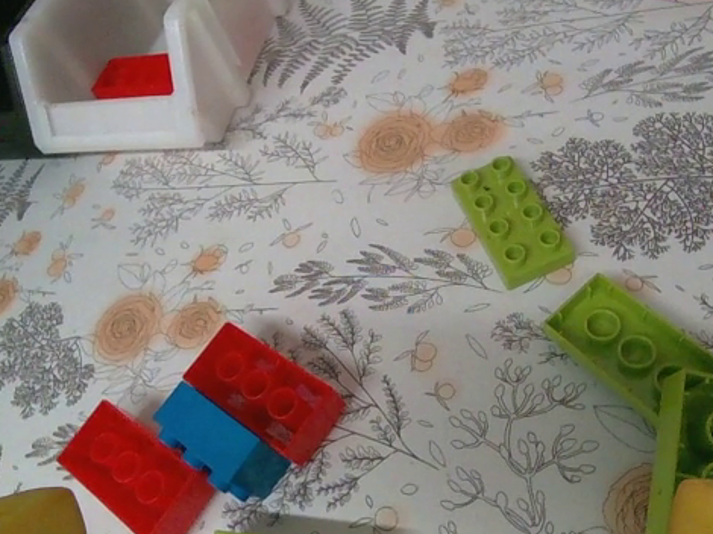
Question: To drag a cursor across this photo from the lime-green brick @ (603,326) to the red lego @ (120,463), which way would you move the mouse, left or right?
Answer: Left.

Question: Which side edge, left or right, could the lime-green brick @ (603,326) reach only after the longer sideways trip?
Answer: Left.

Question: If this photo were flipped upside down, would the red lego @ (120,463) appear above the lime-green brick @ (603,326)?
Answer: Yes.

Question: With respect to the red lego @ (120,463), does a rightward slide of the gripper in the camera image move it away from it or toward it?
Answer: Away from it.

